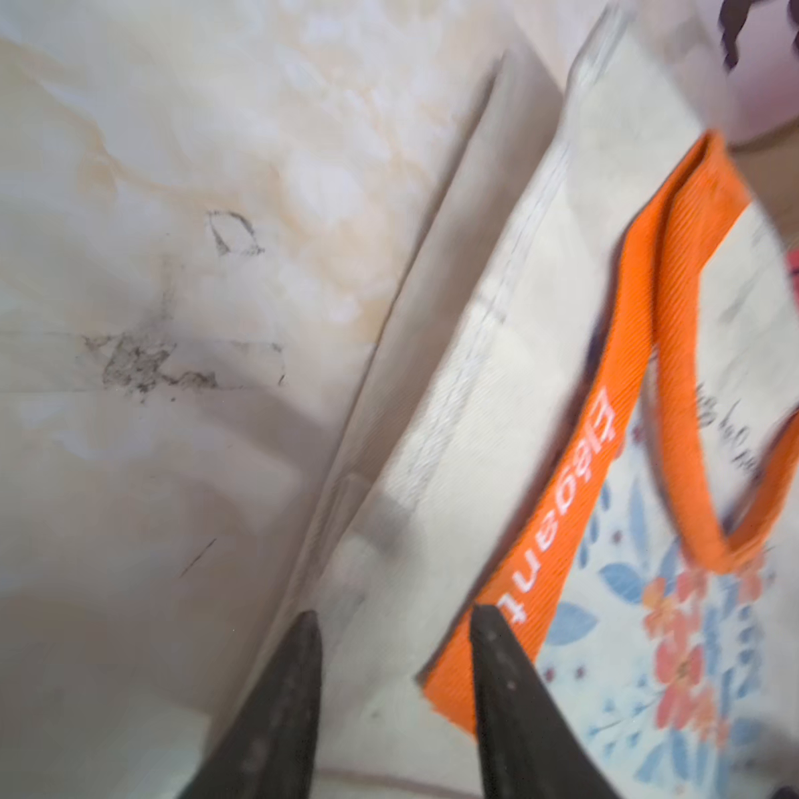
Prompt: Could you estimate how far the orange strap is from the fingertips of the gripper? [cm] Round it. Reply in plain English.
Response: The distance from the fingertips to the orange strap is 17 cm.

